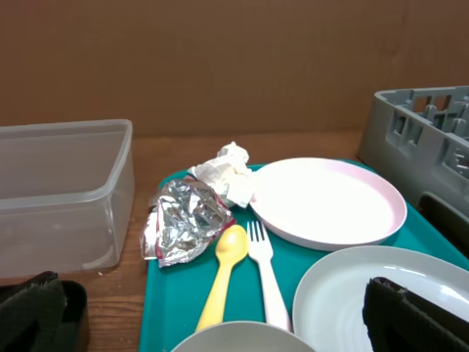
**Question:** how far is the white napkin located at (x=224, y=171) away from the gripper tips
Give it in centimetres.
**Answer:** approx. 28.7 cm

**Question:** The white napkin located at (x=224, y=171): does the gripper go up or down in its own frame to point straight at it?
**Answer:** down

